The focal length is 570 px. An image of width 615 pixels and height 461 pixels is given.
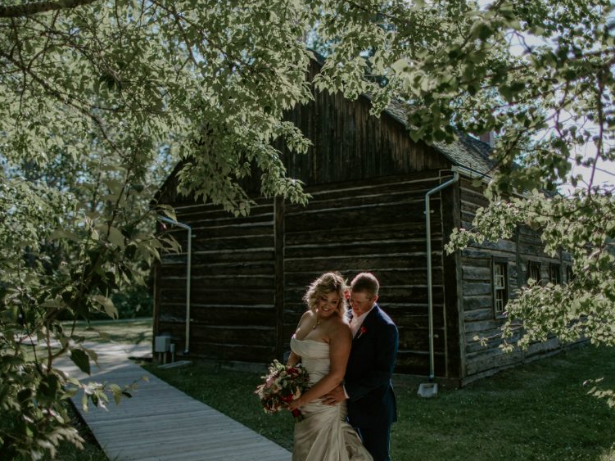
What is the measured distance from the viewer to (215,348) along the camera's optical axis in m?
14.9

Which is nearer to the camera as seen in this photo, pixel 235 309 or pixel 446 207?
pixel 446 207

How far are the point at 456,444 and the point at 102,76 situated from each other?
6.29 metres

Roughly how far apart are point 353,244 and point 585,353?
9.90 meters

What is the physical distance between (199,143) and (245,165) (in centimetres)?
60

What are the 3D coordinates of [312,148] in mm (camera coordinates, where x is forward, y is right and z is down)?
(13647, 120, -1956)

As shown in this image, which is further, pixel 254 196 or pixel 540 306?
pixel 254 196

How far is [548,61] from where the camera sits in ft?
8.50

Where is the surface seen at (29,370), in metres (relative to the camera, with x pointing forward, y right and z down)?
(2.67, -1.30, 0.65)

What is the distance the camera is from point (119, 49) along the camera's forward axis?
5.67 metres

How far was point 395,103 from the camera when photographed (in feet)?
45.7

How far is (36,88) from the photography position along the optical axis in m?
7.04

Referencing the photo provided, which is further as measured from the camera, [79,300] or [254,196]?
[254,196]

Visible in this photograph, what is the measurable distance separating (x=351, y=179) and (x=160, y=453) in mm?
7523

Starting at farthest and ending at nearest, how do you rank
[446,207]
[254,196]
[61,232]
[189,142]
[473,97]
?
[254,196] > [446,207] > [189,142] > [473,97] > [61,232]

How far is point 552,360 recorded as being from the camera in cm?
1594

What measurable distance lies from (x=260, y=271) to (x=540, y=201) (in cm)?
1029

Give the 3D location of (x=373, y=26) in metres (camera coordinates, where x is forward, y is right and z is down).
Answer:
(6.08, 0.71, -2.17)

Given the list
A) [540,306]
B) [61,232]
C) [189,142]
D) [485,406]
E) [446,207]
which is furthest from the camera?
[446,207]

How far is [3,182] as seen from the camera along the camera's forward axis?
9175mm

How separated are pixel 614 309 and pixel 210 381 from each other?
9.45 metres

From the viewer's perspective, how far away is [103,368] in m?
15.6

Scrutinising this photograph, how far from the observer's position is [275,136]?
6944 mm
